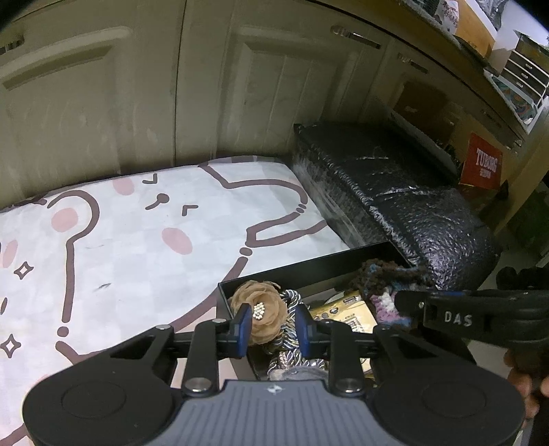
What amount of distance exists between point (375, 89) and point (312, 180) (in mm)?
251

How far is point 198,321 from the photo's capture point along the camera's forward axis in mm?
229

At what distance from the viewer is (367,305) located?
8.61 inches

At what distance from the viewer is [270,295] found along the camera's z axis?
19.1cm

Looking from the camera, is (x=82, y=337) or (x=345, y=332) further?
(x=82, y=337)

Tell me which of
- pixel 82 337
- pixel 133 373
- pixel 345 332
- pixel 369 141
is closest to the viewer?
pixel 133 373

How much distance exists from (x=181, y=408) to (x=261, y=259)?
0.246m

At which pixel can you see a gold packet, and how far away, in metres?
(347, 310), 0.214 metres

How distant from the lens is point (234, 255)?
0.292 m

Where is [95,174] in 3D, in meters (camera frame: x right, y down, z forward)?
(-0.278, -0.119, 0.315)

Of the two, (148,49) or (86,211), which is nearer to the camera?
(148,49)

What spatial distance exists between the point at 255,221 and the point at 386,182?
7.44 inches

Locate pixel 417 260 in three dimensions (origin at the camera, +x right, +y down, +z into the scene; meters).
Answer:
(0.161, 0.011, 0.255)

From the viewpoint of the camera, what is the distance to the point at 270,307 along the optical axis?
0.189 metres

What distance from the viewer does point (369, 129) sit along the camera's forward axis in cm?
42.6

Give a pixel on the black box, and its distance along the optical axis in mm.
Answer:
[308, 266], 230 mm

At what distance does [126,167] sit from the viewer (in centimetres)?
33.8

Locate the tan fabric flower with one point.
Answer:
(257, 314)

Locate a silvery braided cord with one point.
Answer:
(292, 337)

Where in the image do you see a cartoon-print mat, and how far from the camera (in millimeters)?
(137, 240), 273 millimeters

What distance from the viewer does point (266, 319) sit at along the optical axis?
18.4 centimetres

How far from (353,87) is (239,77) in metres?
0.218
